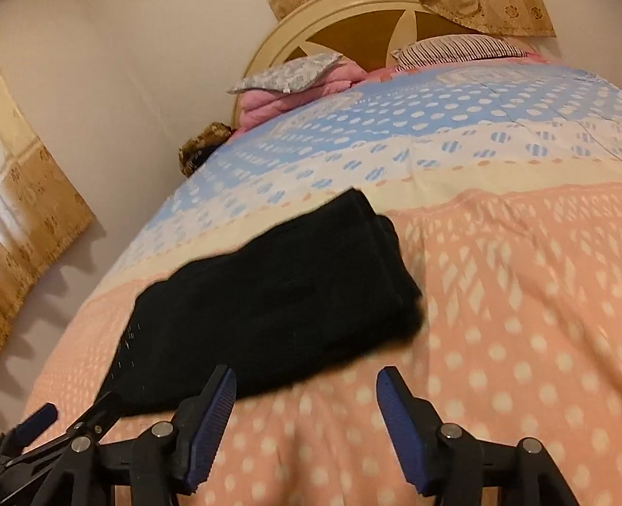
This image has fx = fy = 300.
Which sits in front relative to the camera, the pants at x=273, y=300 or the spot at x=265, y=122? The nearer one is the pants at x=273, y=300.
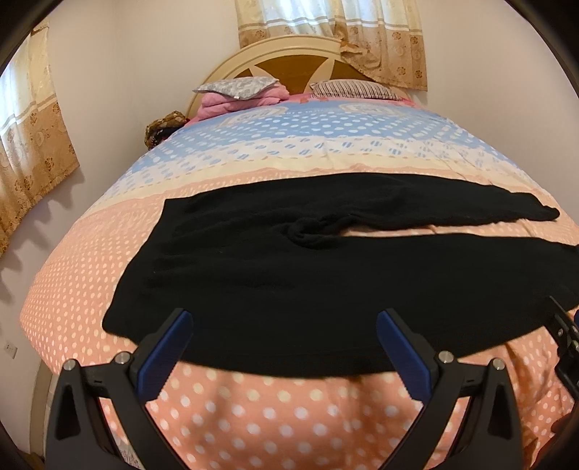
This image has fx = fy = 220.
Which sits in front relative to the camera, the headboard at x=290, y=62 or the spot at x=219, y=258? The nearer one is the spot at x=219, y=258.
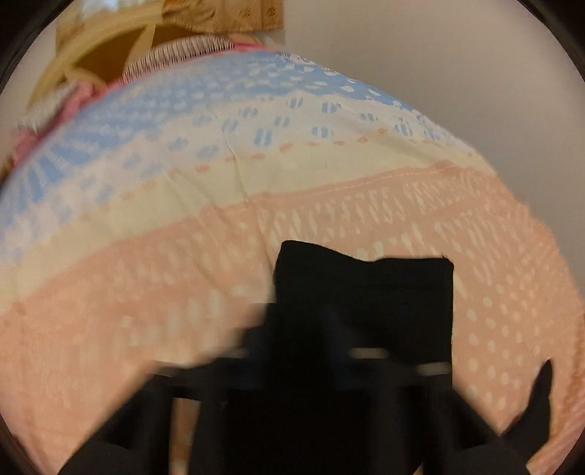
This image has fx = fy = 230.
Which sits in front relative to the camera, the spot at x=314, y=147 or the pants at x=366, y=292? The nearer one is the pants at x=366, y=292.
